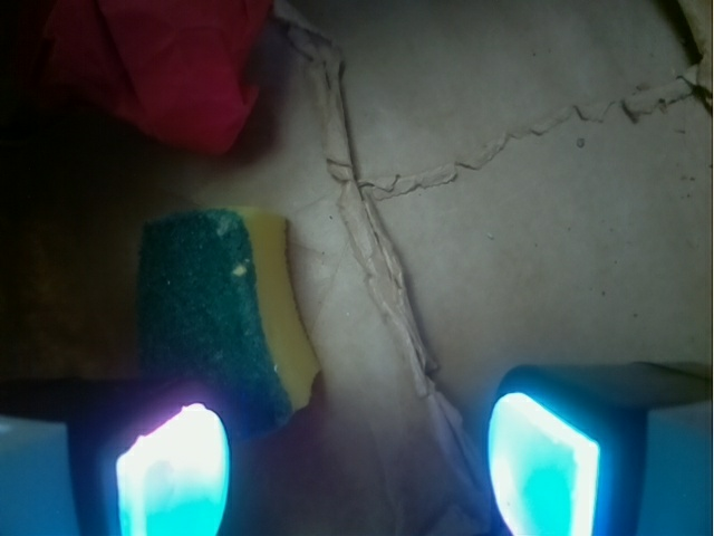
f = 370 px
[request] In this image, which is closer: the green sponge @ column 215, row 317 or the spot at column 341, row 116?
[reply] From the camera's viewpoint, the closer of the green sponge @ column 215, row 317 and the spot at column 341, row 116 is the green sponge @ column 215, row 317.
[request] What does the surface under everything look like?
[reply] It is a dull, greyish-beige surface with raised, wrinkled seams running across it.
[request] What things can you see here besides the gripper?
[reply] A green and yellow sponge and something red and crumpled
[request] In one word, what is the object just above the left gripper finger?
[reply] Sponge
